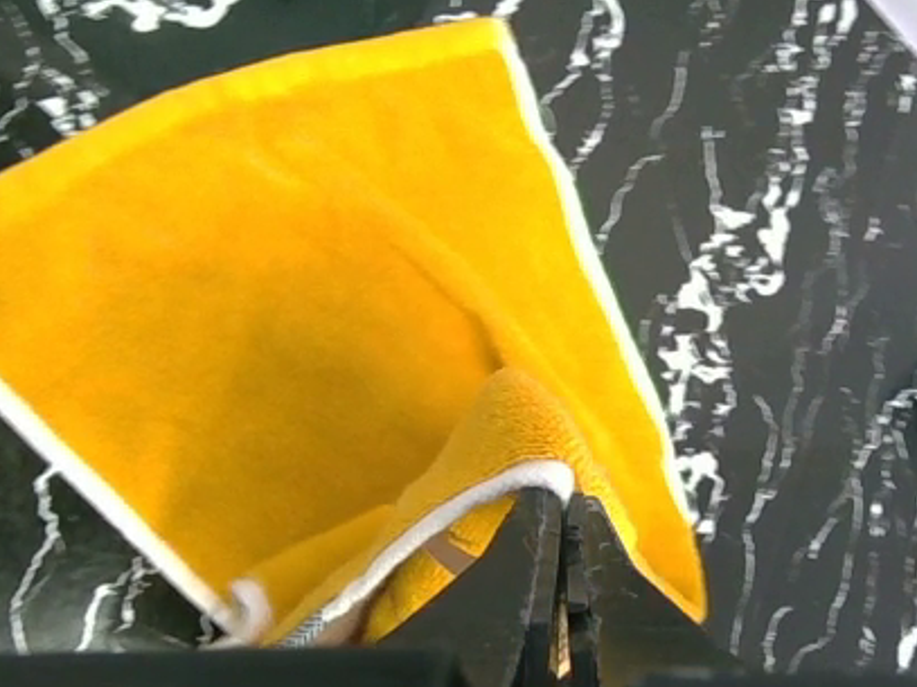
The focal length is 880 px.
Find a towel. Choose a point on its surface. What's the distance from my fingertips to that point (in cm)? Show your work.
Where the fingertips would meet: at (566, 518), depth ≈ 14.9 cm
Towel: at (296, 311), depth ≈ 31.6 cm
Ahead = object depth − fingertip depth = 31.6 − 14.9 = 16.7 cm
Right of the fingertips ≈ -10.0 cm
Down from the fingertips ≈ -5.3 cm
Straight-line distance = √(ahead² + right² + down²) = √(16.7² + (-10.0)² + (-5.3)²) = 20.2 cm
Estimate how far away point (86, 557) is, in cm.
27.7
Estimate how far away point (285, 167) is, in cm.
30.8
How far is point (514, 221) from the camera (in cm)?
36.8
